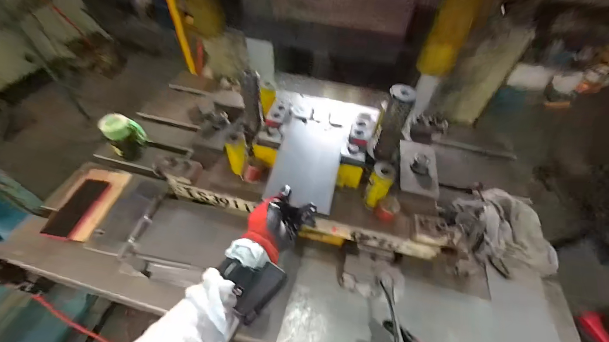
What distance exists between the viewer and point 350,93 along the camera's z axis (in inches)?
54.56

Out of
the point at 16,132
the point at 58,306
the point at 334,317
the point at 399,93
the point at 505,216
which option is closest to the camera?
the point at 399,93

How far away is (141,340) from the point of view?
28.1 centimetres

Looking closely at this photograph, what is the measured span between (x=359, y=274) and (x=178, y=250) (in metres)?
0.37

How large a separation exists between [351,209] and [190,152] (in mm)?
404

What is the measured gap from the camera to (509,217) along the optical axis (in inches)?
25.68

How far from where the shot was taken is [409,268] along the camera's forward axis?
59.9 centimetres

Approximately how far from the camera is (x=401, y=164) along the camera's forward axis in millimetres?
599

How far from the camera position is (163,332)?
29.8 centimetres

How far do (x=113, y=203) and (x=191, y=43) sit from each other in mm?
808

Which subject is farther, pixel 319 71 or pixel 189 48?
pixel 319 71

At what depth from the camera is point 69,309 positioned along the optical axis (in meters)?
1.11

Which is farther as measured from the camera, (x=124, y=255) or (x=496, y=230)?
(x=496, y=230)

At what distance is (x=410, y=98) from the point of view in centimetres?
47.3

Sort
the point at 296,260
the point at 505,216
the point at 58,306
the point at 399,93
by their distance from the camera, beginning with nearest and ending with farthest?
the point at 399,93
the point at 296,260
the point at 505,216
the point at 58,306

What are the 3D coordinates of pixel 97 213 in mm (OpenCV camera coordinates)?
(-500, 104, 631)

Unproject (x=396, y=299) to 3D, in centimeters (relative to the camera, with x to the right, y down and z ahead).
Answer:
(18.7, 26.1, 53.1)

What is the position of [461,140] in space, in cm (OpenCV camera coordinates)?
(56.5, -11.1, 94.2)

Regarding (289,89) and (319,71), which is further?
(319,71)

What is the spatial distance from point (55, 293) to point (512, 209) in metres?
1.60

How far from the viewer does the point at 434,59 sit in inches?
11.97

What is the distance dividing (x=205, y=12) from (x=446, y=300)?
2.266 feet

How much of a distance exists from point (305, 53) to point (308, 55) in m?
0.03
